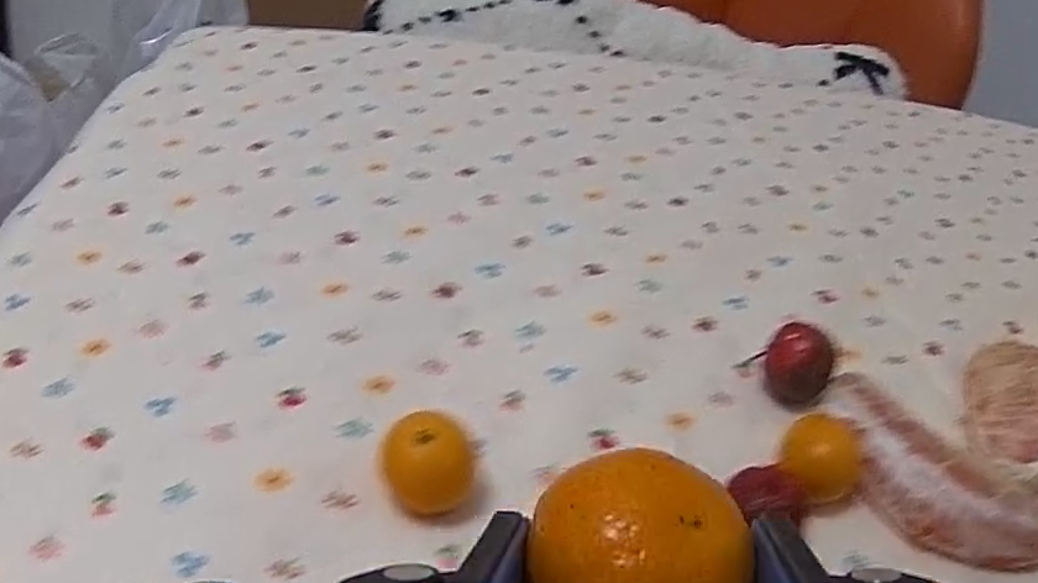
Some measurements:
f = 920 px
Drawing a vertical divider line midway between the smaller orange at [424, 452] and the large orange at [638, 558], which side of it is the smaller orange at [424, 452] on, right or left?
left
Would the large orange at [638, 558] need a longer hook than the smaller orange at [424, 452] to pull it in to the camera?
no
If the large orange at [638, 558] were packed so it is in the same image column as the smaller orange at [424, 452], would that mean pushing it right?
no
